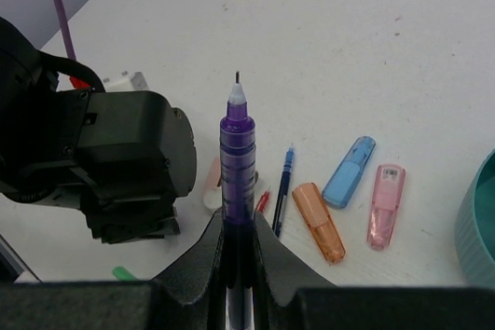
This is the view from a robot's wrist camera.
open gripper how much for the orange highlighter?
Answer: 24 millimeters
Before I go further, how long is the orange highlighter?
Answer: 85 millimeters
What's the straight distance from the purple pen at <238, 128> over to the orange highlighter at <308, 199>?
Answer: 287 millimeters
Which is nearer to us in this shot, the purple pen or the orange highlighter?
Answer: the purple pen
